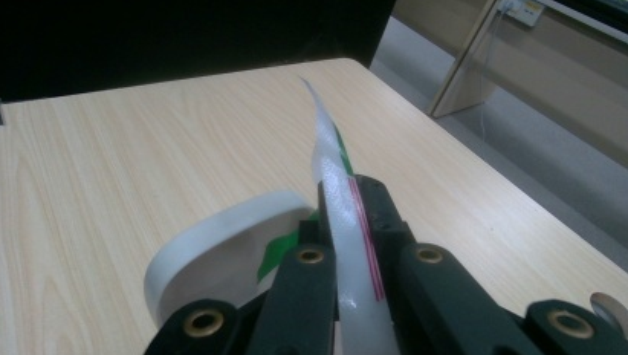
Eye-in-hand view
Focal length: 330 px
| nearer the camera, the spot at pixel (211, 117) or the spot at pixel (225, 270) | The spot at pixel (225, 270) |
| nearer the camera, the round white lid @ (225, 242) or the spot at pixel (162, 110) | The round white lid @ (225, 242) |
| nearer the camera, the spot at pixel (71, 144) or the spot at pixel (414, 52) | The spot at pixel (71, 144) |
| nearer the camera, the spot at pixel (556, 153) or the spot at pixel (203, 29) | The spot at pixel (203, 29) |
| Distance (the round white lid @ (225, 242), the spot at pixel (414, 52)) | 2.547 meters |
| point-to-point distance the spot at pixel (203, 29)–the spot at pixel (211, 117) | 0.509 meters |
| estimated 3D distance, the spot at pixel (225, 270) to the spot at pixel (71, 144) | 0.331 meters |
